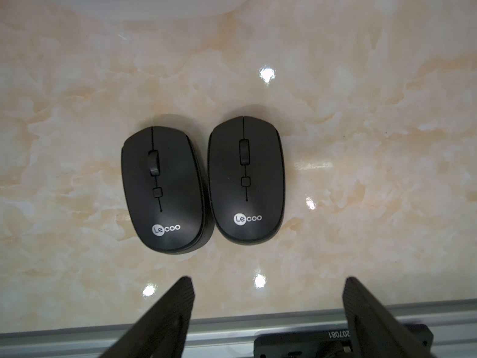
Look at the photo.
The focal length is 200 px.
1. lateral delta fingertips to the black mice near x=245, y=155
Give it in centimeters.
Left 1.7 cm
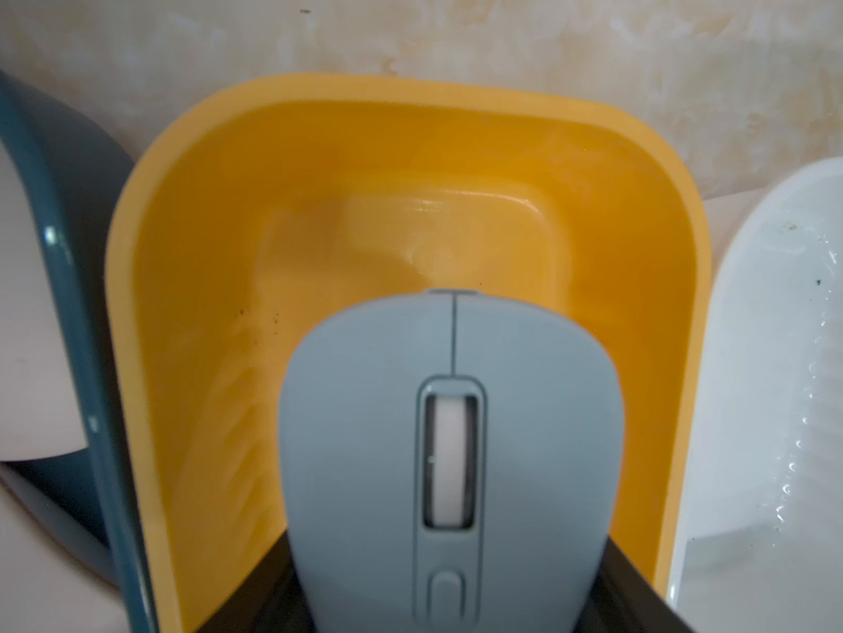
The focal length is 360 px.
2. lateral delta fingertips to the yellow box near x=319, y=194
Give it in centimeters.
Left 5.0 cm
